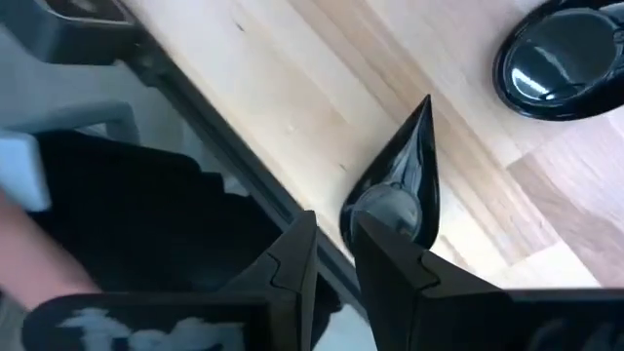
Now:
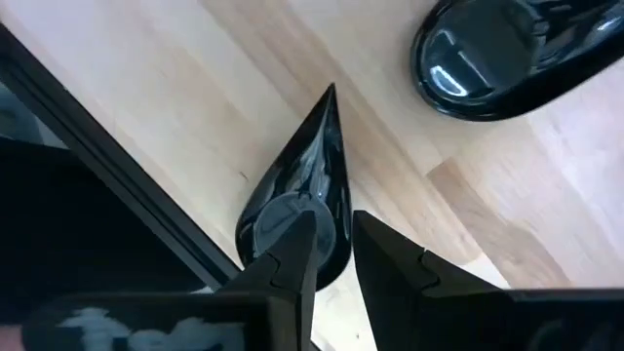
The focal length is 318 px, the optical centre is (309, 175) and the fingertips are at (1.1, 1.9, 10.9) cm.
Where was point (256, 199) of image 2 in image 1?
[357, 188]
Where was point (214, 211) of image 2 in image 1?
[319, 197]
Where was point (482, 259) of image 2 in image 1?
[559, 246]
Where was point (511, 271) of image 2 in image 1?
[591, 258]
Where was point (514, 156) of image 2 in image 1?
[593, 151]
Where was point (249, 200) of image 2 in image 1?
[349, 187]
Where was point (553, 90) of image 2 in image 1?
out of view
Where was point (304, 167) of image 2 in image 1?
[399, 163]
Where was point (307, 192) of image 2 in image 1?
[400, 183]
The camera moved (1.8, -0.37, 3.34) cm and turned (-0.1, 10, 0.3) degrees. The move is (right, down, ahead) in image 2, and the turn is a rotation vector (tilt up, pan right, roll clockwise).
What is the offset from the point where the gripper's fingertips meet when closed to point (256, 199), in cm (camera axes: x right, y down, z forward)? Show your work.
Same point in image 1: (357, 188)
Lens distortion: small
Corrected for the turn = (357, 188) rotated by (0.1, -10, -0.3) degrees = (301, 187)
Parallax in x = 301 - 256 = 45 px
Pixels from centre = 301 - 309 = -8 px
Depth = (focal length × move right - pixels from centre × move ahead) / parallax = (318 × 1.8 - (-8) × 3.34) / 45 = (572.4 - (-26.72)) / 45 = 599.12 / 45 = 13.3 cm
Right of the camera = (x - centre x) × depth / focal length = (256 - 309) × 13.3 / 318 = -2.2 cm
Down from the camera = (y - centre y) × depth / focal length = (199 - 175) × 13.3 / 318 = 1.0 cm
Offset = (right, down, depth) - fingertips = (-2.2, 1.0, 13.3) - (1.1, 1.9, 10.9) = (-3.3, -0.9, 2.4) cm
Between the fingers? no
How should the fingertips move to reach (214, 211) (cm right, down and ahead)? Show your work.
Same point in image 1: (319, 197)
Lens distortion: small
Corrected for the turn = (319, 197) rotated by (0.1, -10, -0.3) degrees = (263, 197)
Parallax in x = 263 - 214 = 49 px
Pixels from centre = 263 - 309 = -46 px
Depth = (focal length × move right - pixels from centre × move ahead) / parallax = (318 × 1.8 - (-46) × 3.34) / 49 = (572.4 - (-153.64)) / 49 = 726.04 / 49 = 14.8 cm
Right of the camera = (x - centre x) × depth / focal length = (214 - 309) × 14.8 / 318 = -4.4 cm
Down from the camera = (y - centre y) × depth / focal length = (211 - 175) × 14.8 / 318 = 1.7 cm
Offset = (right, down, depth) - fingertips = (-4.4, 1.7, 14.8) - (1.1, 1.9, 10.9) = (-5.5, -0.2, 3.9) cm
Between the fingers? no
